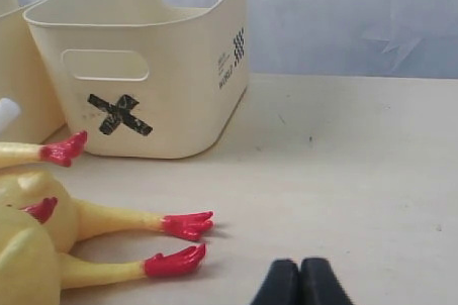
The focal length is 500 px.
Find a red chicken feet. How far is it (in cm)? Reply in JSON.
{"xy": [60, 153], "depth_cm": 32.9}
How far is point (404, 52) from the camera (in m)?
0.772
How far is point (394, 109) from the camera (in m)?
0.595
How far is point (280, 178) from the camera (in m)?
0.480
